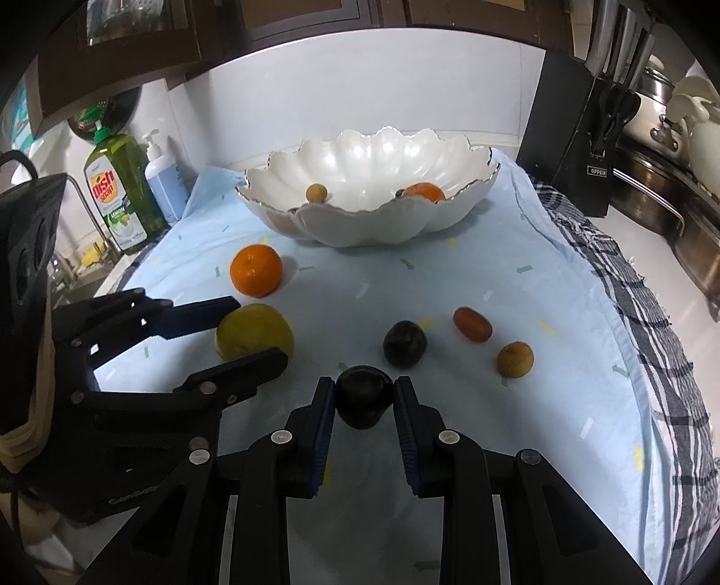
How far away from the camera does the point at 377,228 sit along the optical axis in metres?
0.203

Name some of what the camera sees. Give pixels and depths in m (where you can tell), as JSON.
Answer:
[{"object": "small tan fruit", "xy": [515, 358], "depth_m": 0.141}, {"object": "black knife block", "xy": [580, 134]}, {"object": "white scalloped bowl", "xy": [360, 225], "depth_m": 0.199}, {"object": "yellow-green fruit", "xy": [254, 332], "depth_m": 0.138}, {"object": "dish soap bottle", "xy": [119, 193]}, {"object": "reddish oval fruit", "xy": [471, 323], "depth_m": 0.169}]

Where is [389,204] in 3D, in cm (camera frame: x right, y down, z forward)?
(1.7, -7.0, 17.6)

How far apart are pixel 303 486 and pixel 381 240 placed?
7.63 inches

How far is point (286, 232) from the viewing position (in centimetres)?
23.5

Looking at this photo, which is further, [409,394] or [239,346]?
[239,346]

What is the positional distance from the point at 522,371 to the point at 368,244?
6.31 inches

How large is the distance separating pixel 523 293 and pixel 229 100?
1.586ft

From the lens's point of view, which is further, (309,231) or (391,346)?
(309,231)

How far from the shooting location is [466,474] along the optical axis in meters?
0.061

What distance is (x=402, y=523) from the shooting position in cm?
10.1

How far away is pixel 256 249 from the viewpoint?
21.7cm

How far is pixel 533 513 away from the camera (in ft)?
0.143

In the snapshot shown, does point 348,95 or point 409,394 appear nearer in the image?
point 409,394

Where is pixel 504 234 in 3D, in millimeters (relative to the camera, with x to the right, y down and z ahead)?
(140, -75, 244)

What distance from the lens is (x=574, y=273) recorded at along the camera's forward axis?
0.614ft

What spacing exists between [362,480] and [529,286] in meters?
0.182

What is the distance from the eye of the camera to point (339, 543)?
0.315 ft
